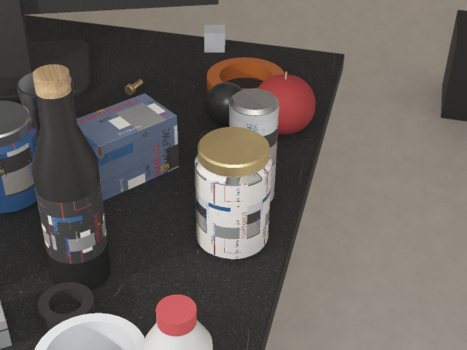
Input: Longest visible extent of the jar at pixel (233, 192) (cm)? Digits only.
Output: 13.7
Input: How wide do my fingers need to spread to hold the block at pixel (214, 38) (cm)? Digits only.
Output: 3.1
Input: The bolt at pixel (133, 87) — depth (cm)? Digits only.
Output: 103.9
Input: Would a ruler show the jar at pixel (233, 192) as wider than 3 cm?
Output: yes
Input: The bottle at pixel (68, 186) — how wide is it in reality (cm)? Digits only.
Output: 5.8
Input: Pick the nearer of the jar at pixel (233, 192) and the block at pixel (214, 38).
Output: jar
